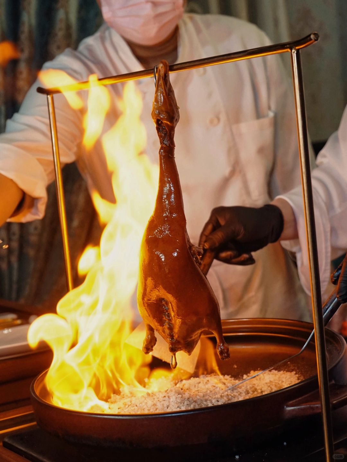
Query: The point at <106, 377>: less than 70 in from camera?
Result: yep
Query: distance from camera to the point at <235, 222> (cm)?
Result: 152.2 cm
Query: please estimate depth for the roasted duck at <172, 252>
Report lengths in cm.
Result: 107.2 cm
